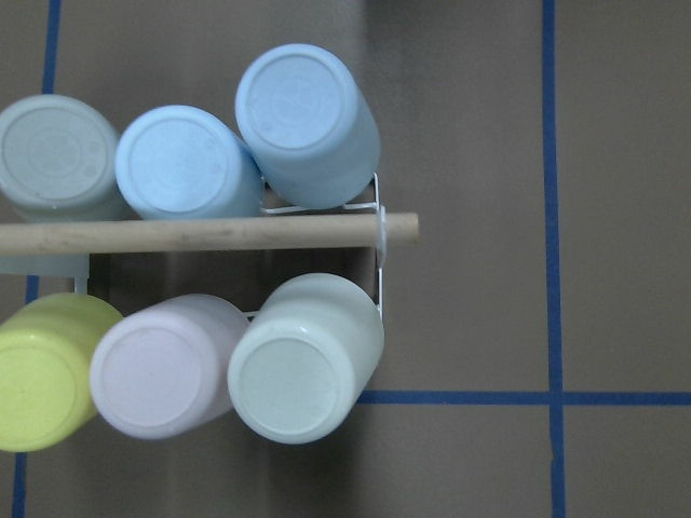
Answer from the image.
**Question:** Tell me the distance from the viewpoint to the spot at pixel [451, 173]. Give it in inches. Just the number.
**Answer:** 15.2

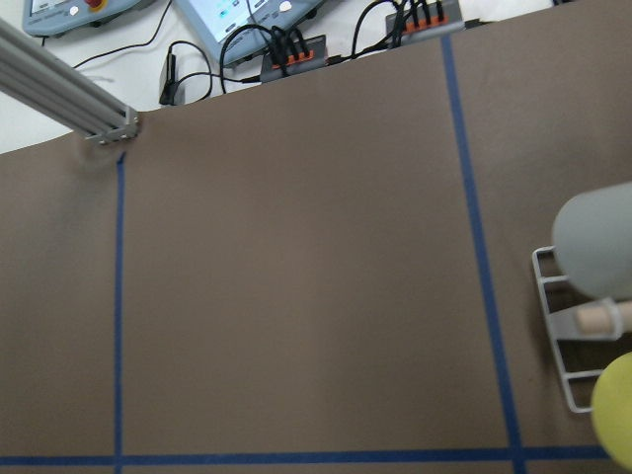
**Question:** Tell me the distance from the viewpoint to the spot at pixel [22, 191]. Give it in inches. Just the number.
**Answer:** 24.0

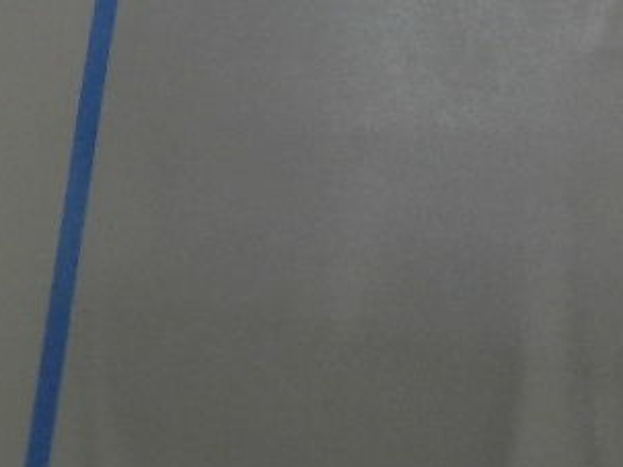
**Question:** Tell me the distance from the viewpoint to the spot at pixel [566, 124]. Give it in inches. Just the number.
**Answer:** 15.3

